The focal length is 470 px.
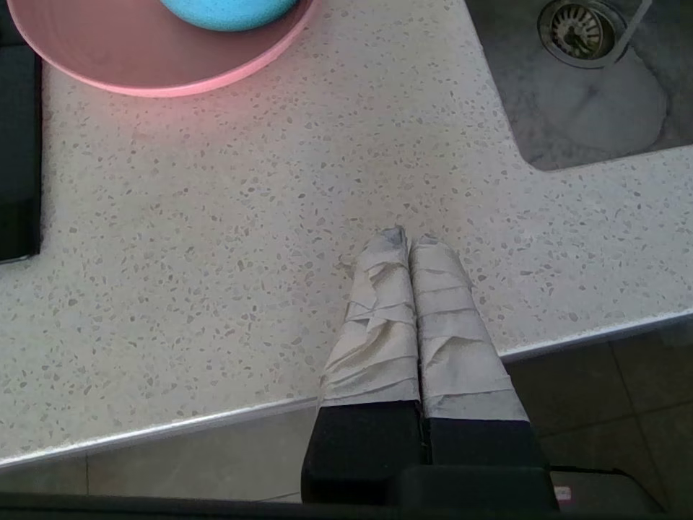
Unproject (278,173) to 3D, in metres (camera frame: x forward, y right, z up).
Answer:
(0.289, -0.041, 0.053)

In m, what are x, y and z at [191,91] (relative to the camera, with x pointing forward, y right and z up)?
(0.280, -0.091, 0.099)

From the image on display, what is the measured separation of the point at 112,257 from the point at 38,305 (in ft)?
0.156

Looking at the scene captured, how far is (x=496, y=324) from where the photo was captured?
0.840 feet

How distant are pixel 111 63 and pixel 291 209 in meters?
0.150

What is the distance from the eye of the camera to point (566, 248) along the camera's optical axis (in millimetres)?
270

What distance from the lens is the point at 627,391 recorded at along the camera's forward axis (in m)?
1.033

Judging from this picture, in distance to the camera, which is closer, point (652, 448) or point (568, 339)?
point (568, 339)

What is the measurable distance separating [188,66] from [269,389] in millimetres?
209

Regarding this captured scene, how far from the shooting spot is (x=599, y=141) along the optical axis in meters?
0.293

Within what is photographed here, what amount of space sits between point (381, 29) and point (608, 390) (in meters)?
1.016

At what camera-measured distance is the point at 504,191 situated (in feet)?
0.925

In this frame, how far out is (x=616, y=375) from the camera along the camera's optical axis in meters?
1.047

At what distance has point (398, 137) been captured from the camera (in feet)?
0.968

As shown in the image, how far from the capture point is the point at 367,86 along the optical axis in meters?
0.307

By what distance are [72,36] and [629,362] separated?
117.7cm

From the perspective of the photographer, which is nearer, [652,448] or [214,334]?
[214,334]

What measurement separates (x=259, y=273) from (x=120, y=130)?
133mm

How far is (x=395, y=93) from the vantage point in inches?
12.00

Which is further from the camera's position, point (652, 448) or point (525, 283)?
point (652, 448)

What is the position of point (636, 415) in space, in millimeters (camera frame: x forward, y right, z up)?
(1016, 643, -345)
